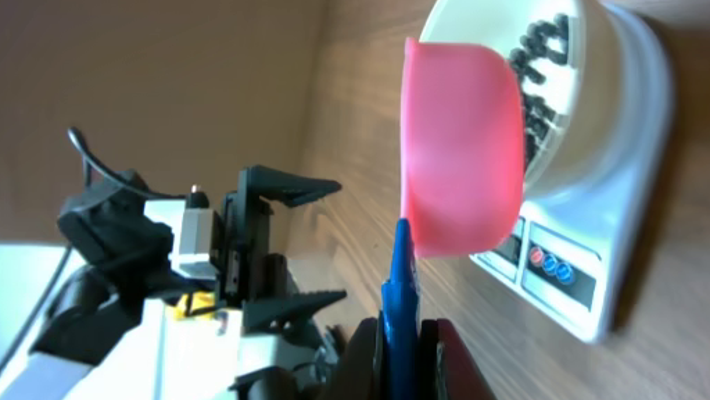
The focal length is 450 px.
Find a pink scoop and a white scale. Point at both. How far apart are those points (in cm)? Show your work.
Pink scoop: pixel (462, 118), depth: about 13.3 cm
White scale: pixel (560, 259), depth: about 31.2 cm
Gap in the image plane: about 11.7 cm
Depth gap = 31.2 - 13.3 = 17.9 cm
Straight-line distance = sqrt(gap in the image plane^2 + depth gap^2) = sqrt(11.7^2 + 17.9^2) = 21.4 cm
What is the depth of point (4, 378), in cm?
38.2
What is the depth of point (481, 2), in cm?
32.2
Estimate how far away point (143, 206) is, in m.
0.371
